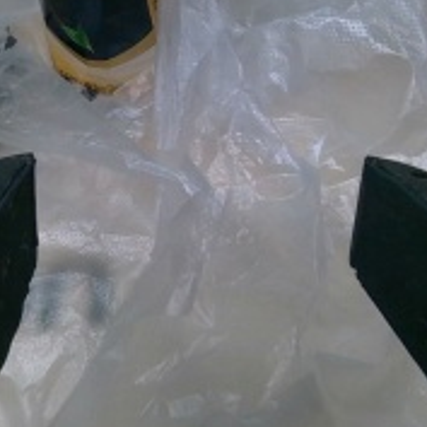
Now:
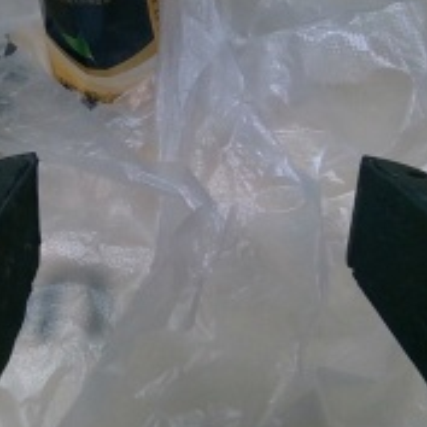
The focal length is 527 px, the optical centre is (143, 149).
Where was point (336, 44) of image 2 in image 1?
[335, 31]
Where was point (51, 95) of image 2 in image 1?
[51, 87]
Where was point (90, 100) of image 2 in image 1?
[90, 91]
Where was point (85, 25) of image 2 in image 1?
[84, 16]
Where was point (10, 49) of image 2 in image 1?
[11, 42]
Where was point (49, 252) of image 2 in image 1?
[50, 242]
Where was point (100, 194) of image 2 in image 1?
[100, 184]
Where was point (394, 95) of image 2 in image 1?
[393, 81]
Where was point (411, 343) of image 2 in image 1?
on the gripper
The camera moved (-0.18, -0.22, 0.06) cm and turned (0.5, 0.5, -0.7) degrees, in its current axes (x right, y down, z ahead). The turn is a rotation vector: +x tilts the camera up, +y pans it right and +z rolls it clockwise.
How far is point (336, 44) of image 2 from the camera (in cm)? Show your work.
Match in image 1: (335, 31)
Lens distortion: small
Without the rotation = (335, 31) rotated by (-0.5, -0.5, 0.7) degrees = (331, 38)
Parallax in y = 38 - 44 = -6 px, too small to triangulate
Depth by eye ≈ 18.2 cm
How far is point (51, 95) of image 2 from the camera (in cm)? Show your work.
Match in image 1: (51, 87)
Lens distortion: small
Without the rotation = (51, 87) rotated by (-0.5, -0.5, 0.7) degrees = (47, 90)
Parallax in y = 90 - 95 = -5 px, too small to triangulate
Depth by eye ≈ 22.0 cm
